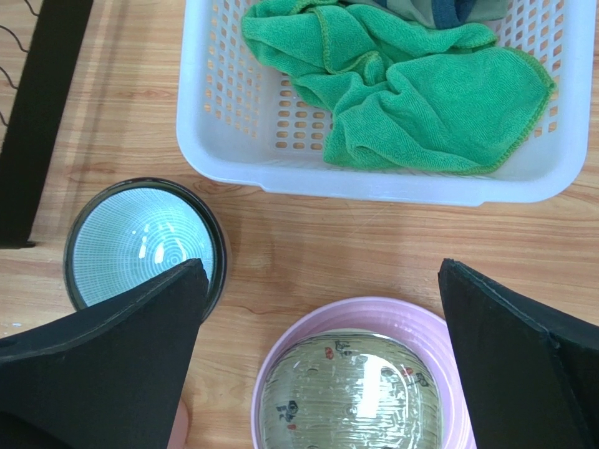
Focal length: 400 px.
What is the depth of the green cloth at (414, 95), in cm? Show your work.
True span ≈ 19.3 cm
Edges: (288, 74), (540, 117)
Span in the image = √((540 - 288)² + (117 - 74)²) = 256 px
Distance from the camera = focal length × true span / span in the image = 400 × 19.3 / 256 = 30.2 cm
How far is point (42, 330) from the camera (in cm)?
8.4
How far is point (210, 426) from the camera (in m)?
0.36
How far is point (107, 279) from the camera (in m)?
0.32
